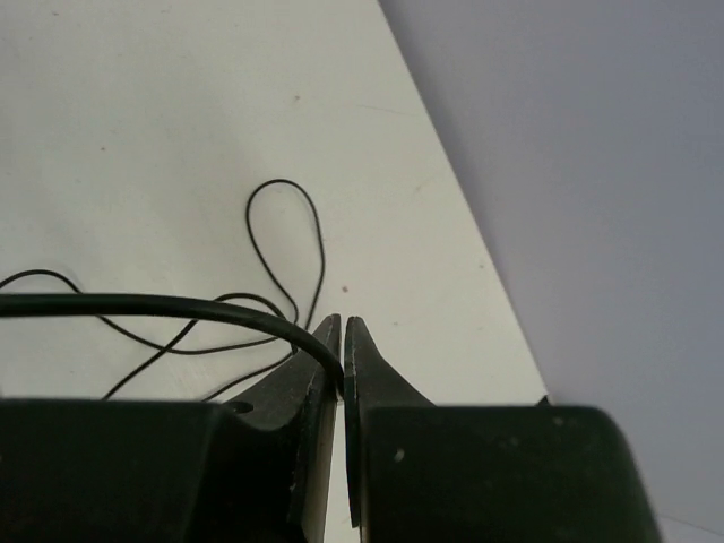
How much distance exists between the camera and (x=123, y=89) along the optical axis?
37.7cm

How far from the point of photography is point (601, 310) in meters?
0.508

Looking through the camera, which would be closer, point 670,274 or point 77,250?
point 77,250

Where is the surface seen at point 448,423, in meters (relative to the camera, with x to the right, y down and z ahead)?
(0.007, 0.011, 0.034)

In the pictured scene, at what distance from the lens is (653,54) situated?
366mm

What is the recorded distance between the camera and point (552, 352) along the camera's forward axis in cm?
58.7

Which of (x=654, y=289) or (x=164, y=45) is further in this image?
(x=654, y=289)

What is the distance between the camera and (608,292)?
0.491 meters

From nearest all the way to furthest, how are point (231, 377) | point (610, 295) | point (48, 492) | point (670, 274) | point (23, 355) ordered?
point (48, 492) → point (23, 355) → point (231, 377) → point (670, 274) → point (610, 295)

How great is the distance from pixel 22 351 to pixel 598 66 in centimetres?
53.3

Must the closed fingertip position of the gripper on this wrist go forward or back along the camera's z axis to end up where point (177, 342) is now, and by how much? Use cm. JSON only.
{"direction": "forward", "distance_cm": 22.6}

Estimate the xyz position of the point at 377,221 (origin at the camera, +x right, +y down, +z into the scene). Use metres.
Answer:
(0.017, -0.064, 0.498)

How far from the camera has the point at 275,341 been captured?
422mm

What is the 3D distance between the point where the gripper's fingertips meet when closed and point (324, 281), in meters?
0.308

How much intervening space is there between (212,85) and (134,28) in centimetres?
7.6

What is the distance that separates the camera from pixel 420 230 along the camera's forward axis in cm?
52.9

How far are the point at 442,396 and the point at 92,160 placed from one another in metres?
0.425

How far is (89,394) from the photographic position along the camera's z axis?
340mm

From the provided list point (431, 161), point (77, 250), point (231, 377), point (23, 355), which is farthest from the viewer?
point (431, 161)

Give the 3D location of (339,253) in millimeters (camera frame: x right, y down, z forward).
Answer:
(-24, -26, 469)

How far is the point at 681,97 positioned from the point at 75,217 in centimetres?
50.5

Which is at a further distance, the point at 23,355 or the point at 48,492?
the point at 23,355

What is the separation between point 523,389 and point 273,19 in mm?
537

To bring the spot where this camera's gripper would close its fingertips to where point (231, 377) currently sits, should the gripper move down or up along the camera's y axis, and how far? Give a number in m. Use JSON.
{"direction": "down", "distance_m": 0.072}

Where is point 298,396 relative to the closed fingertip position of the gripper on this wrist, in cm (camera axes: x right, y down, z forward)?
(-0.6, 0.5, -6.8)

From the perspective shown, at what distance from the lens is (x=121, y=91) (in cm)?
37.6

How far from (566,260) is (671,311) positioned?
11.6cm
